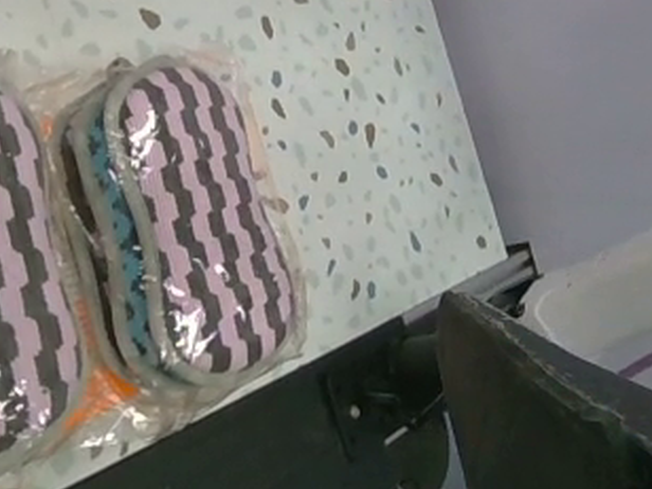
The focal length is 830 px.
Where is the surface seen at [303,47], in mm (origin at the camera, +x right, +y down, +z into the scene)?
(-20, -172, 712)

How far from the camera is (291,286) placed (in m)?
0.424

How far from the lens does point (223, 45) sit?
2.075ft

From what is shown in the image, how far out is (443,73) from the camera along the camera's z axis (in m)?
0.896

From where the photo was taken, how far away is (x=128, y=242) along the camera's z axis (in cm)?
37.2

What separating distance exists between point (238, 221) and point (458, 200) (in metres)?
0.502

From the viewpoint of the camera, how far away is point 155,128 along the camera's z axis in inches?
14.53

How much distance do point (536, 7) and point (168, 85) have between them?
606 mm

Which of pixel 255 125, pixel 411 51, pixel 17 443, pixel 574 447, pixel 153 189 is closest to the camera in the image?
pixel 574 447

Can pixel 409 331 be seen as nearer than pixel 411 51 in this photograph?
Yes

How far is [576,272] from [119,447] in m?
0.319

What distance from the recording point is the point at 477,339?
0.128m

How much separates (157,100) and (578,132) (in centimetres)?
61.8

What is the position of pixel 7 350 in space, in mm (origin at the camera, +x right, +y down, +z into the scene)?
(-116, 38, 294)

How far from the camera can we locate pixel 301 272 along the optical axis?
656 millimetres

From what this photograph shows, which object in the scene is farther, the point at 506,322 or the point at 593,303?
the point at 593,303

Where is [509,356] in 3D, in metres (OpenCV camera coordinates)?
(0.024, 0.015, 0.116)

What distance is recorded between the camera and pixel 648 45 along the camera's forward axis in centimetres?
82.7

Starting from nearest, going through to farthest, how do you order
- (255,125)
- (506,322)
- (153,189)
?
(506,322), (153,189), (255,125)

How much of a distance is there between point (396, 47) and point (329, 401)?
1.228ft

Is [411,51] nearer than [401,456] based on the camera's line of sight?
No

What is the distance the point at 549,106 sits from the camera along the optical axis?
89.6 centimetres

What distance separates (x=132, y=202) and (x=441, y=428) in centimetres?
44.0
